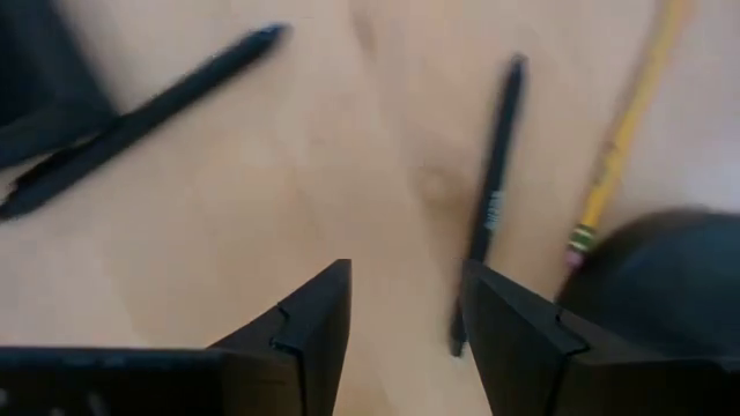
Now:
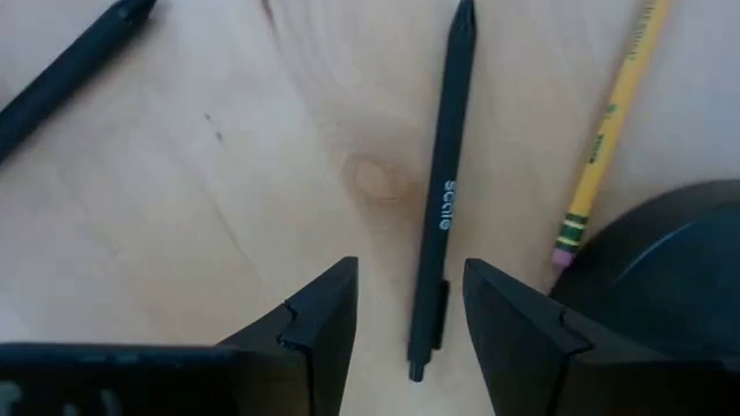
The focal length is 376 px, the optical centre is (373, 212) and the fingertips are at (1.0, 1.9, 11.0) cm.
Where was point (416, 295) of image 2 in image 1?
[461, 282]
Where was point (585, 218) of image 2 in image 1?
[593, 229]
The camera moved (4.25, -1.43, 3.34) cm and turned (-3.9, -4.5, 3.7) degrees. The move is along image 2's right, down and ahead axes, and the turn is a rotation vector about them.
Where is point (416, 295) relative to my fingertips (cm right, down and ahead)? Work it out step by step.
Same point in image 1: (461, 282)
Lens distortion: small
Corrected for the turn = (461, 282) rotated by (3.9, 4.5, -3.7) degrees = (495, 250)
Disparity in x = 495 - 416 = 79 px
Pixels from centre = 495 - 373 = 122 px
Depth = (focal length × move right - pixels from centre × move ahead) / disparity = (376 × 4.25 - 122 × 3.34) / 79 = (1598 - 407.48) / 79 = 1190.52 / 79 = 15.1 cm
Right of the camera = (x - centre x) × depth / focal length = (416 - 373) × 15.1 / 376 = 1.7 cm
Down from the camera = (y - centre y) × depth / focal length = (295 - 212) × 15.1 / 376 = 3.3 cm
Offset = (right, down, depth) - fingertips = (1.7, 3.3, 15.1) - (1.0, 1.9, 11.0) = (0.7, 1.4, 4.1) cm
Would closing now pinch that exact spot? no
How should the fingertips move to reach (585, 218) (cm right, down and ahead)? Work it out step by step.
Same point in image 1: (593, 229)
Lens distortion: small
Corrected for the turn = (593, 229) rotated by (3.9, 4.5, -3.7) degrees = (635, 188)
Disparity in x = 635 - 585 = 50 px
Pixels from centre = 635 - 373 = 262 px
Depth = (focal length × move right - pixels from centre × move ahead) / disparity = (376 × 4.25 - 262 × 3.34) / 50 = (1598 - 875.08) / 50 = 722.92 / 50 = 14.5 cm
Right of the camera = (x - centre x) × depth / focal length = (585 - 373) × 14.5 / 376 = 8.2 cm
Down from the camera = (y - centre y) × depth / focal length = (218 - 212) × 14.5 / 376 = 0.2 cm
Offset = (right, down, depth) - fingertips = (8.2, 0.2, 14.5) - (1.0, 1.9, 11.0) = (7.2, -1.7, 3.5) cm
Would closing now pinch that exact spot? no
